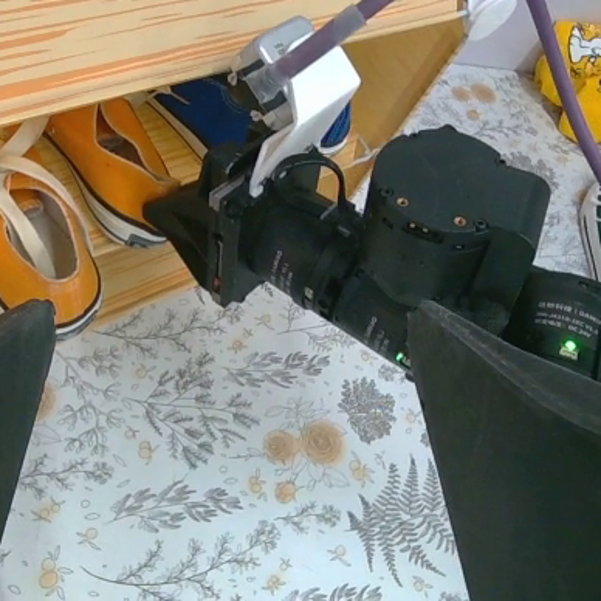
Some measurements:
The distance from the fingertips to the outer orange shoe at (104,143) is 11.4 inches.
